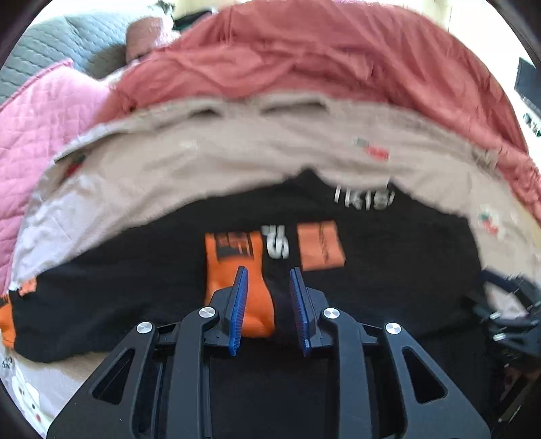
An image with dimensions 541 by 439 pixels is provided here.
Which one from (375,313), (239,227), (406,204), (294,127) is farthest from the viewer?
(294,127)

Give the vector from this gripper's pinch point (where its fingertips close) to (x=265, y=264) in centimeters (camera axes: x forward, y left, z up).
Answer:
(4.5, 0.2, -0.2)

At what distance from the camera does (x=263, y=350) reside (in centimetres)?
13.6

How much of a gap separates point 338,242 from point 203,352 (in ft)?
0.57

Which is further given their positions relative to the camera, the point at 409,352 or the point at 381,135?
the point at 381,135

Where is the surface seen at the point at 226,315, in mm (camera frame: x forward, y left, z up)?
(74, 17, -36)

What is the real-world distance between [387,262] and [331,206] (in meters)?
0.09

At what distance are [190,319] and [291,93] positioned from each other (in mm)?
432

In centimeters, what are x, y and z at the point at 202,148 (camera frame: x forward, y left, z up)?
(28.8, 10.0, 11.2)

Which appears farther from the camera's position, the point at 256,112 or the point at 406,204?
the point at 256,112

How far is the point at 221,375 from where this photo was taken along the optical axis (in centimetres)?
12.0

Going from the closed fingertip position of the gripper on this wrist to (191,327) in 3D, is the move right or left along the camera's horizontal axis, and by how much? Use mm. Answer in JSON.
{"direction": "left", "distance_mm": 27}

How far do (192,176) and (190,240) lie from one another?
105 millimetres

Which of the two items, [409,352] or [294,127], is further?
[294,127]

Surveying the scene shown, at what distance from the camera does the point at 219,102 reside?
36.0cm

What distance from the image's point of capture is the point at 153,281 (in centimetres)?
16.4

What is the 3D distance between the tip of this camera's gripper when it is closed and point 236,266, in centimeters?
4.6

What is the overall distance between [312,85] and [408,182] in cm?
31.8

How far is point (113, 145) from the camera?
28.6cm

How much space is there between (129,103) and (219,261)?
0.59 m

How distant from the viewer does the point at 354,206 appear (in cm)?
23.3

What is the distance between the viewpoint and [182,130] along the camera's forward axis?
33.1cm

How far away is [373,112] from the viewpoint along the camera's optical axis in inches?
15.16

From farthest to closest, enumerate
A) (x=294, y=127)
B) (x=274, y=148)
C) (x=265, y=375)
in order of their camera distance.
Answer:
(x=294, y=127) → (x=274, y=148) → (x=265, y=375)

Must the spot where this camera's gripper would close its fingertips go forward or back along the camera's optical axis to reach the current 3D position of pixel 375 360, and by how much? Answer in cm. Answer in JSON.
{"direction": "back", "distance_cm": 7.4}

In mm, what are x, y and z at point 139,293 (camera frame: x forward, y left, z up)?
(153, 117, -64)

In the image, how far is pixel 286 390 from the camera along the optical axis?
115 millimetres
